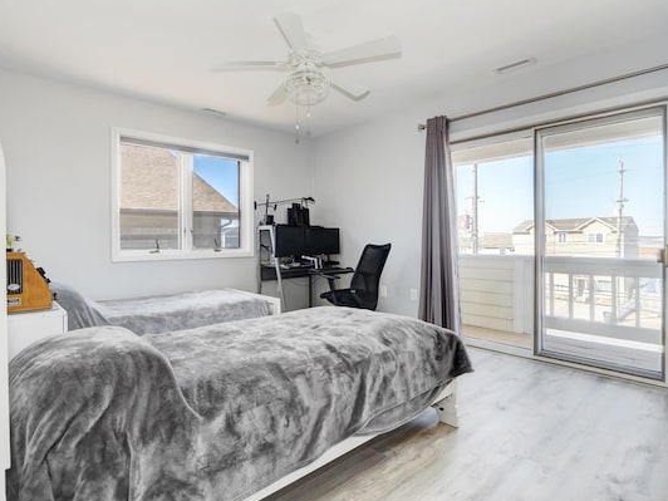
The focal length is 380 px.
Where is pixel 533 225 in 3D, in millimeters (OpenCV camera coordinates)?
(1839, -236, 3628)

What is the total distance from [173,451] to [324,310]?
142 centimetres

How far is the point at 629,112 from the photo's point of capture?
2.99 metres

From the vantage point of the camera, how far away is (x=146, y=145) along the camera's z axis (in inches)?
149

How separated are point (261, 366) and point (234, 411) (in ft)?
0.73

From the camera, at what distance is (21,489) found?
886mm

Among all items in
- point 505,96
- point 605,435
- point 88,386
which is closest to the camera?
point 88,386

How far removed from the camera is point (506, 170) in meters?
4.02

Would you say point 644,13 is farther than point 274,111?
No

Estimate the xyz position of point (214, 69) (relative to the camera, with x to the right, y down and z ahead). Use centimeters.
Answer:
(-75, -112, 230)

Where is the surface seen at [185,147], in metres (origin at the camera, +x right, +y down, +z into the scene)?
(-1.65, -1.14, 4.08)

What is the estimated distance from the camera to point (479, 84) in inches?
142

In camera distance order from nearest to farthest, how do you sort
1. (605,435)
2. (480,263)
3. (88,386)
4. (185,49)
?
(88,386)
(605,435)
(185,49)
(480,263)

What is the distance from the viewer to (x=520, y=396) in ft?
8.86

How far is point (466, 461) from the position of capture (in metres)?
1.89

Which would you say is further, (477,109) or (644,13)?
(477,109)

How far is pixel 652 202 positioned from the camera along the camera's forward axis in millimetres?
2948

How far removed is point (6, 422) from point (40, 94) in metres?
3.33

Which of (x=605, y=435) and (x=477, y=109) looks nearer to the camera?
(x=605, y=435)

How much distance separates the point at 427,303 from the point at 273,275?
1953 millimetres

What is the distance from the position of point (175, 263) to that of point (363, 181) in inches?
94.7

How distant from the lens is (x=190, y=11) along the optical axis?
7.55 feet

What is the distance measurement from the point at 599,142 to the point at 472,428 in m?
2.53
